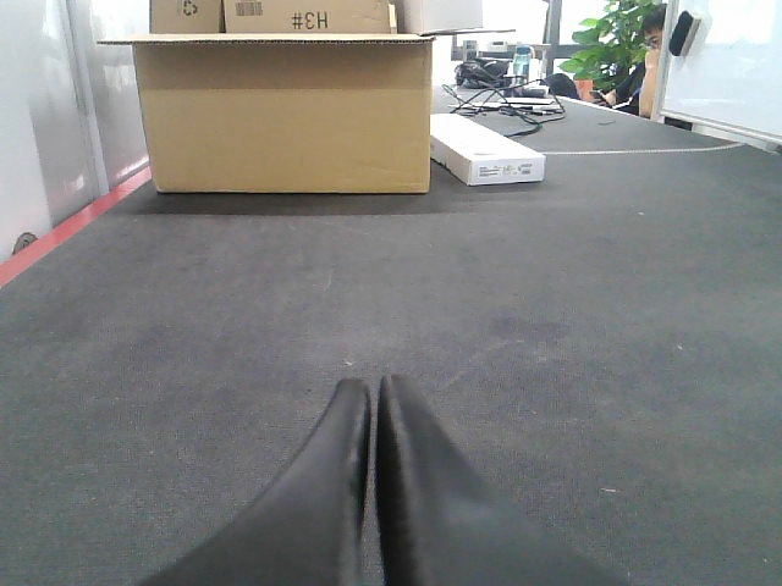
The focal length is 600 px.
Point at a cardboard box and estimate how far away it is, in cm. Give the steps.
Pixel: (248, 112)
Opposite edges: (142, 113), (429, 113)
Size in pixels = 429 - 142 = 287 px
Physical size: about 44.5 cm
Depth = focal length * physical size / size in pixels = 600 * 44.5 / 287 = 93.0 cm
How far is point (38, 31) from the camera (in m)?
0.870
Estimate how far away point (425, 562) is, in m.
0.062
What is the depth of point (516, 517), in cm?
7.3
